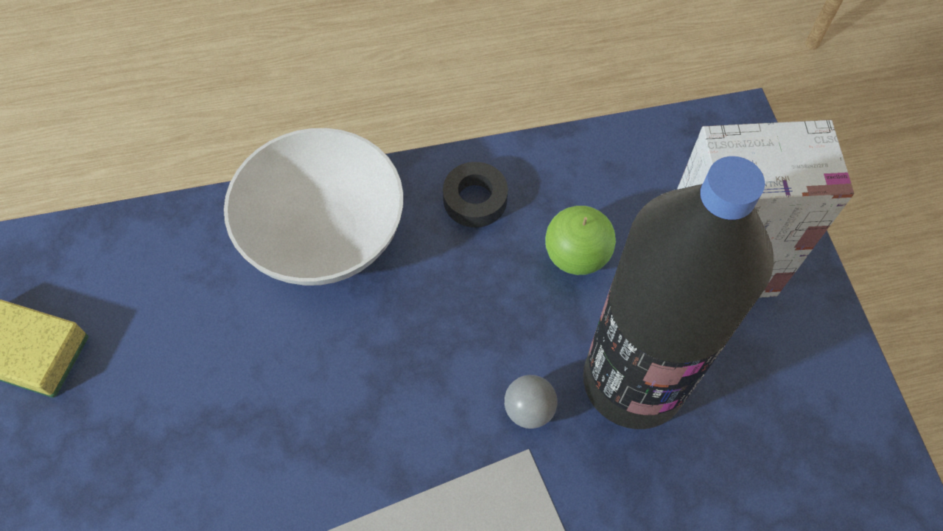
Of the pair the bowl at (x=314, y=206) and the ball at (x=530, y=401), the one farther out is the bowl.
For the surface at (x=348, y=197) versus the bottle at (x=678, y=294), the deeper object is the surface at (x=348, y=197).
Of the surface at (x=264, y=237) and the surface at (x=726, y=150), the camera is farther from the surface at (x=264, y=237).
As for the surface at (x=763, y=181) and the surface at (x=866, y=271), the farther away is the surface at (x=866, y=271).
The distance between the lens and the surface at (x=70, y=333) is 0.721m.
